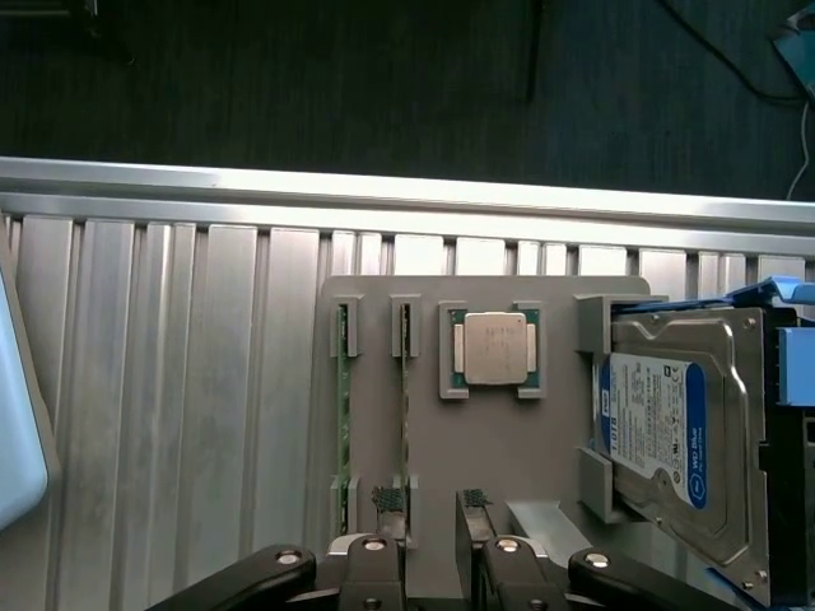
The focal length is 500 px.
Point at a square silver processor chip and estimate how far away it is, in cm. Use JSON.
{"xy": [497, 357], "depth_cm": 30.0}
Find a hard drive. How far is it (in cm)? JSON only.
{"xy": [680, 406], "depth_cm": 21.3}
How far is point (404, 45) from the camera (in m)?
1.206
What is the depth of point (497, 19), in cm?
122.1
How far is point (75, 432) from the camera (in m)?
0.314
